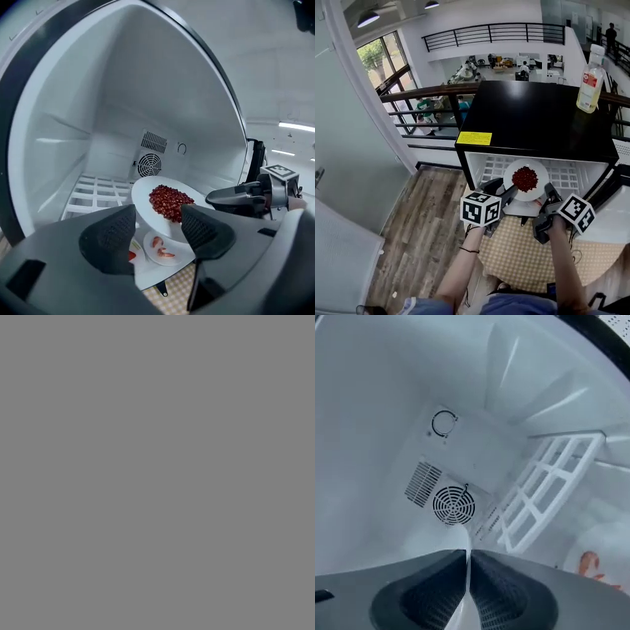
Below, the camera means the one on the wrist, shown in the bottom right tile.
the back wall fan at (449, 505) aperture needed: 3.3 inches
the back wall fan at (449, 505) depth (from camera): 10.9 inches
